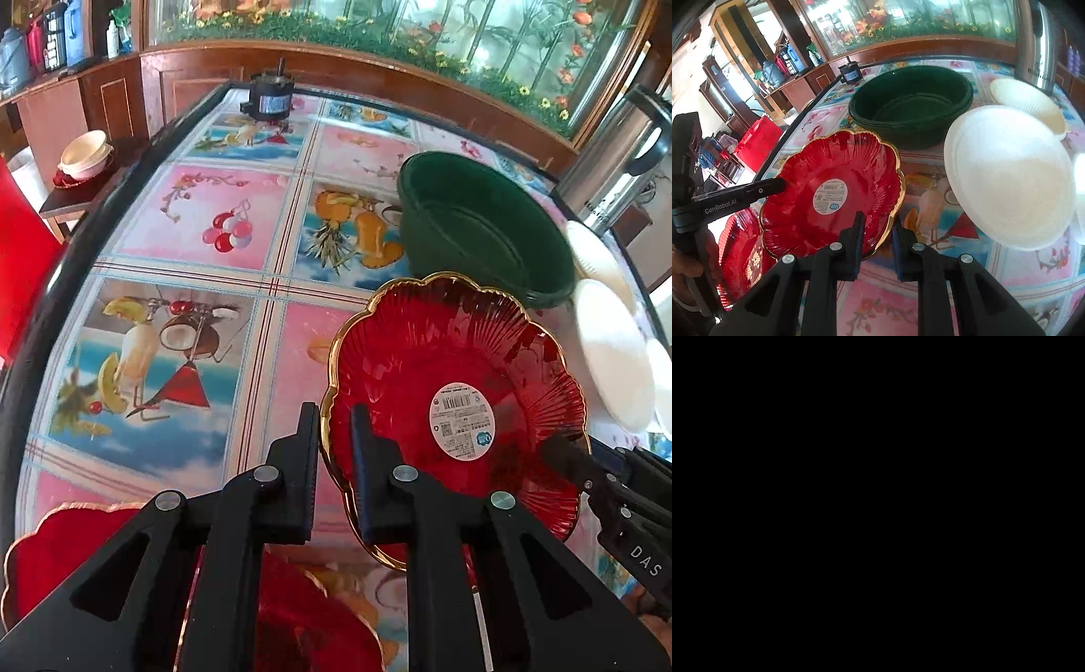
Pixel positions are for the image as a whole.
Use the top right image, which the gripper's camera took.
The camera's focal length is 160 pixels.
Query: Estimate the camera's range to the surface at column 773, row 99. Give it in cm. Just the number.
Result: 152
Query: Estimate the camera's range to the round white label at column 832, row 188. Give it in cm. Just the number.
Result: 17
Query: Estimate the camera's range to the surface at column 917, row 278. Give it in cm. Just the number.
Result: 6
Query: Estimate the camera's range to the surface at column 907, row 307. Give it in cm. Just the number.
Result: 11
